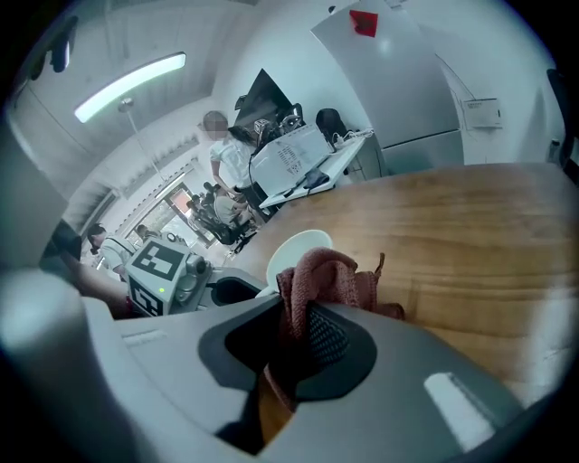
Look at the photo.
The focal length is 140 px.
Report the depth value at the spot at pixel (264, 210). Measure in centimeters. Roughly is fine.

Approximately 97 centimetres.

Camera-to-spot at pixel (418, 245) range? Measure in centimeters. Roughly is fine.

Maybe 16 centimetres.

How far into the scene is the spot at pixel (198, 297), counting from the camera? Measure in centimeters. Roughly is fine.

That's 14 centimetres.

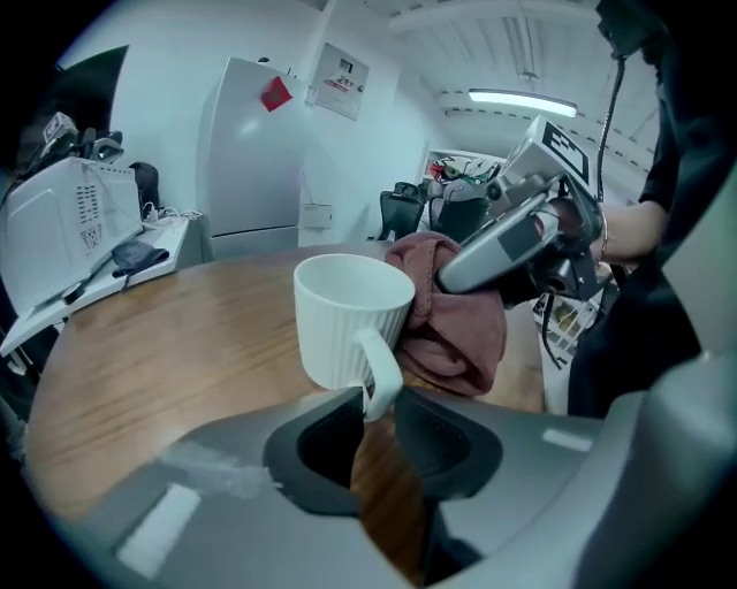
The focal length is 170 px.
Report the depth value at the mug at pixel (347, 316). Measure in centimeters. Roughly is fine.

Approximately 10 centimetres.

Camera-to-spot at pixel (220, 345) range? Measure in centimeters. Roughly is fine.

Maybe 15 centimetres.

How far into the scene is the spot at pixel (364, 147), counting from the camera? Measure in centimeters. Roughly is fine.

That's 134 centimetres.

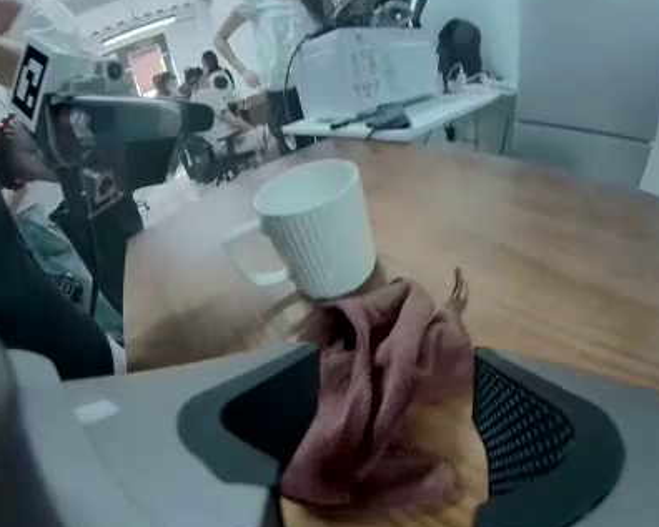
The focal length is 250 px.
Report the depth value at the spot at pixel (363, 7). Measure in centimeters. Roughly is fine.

Approximately 55 centimetres.

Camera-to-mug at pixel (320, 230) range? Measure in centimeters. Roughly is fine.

Maybe 20 centimetres.

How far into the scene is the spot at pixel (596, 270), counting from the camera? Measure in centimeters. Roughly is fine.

That's 15 centimetres.

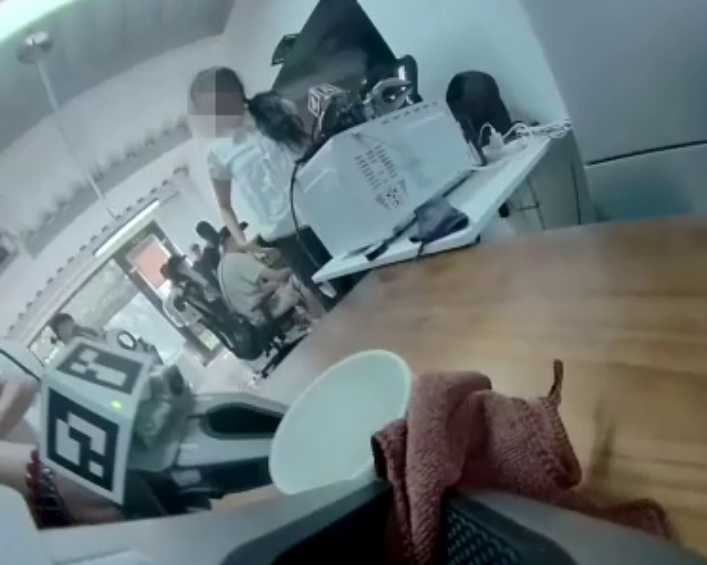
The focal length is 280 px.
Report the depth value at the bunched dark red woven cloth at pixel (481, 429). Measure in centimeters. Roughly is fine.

Approximately 9 centimetres.

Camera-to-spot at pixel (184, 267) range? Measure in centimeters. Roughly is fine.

Maybe 275 centimetres.

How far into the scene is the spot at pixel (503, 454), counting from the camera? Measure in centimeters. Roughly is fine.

That's 8 centimetres.

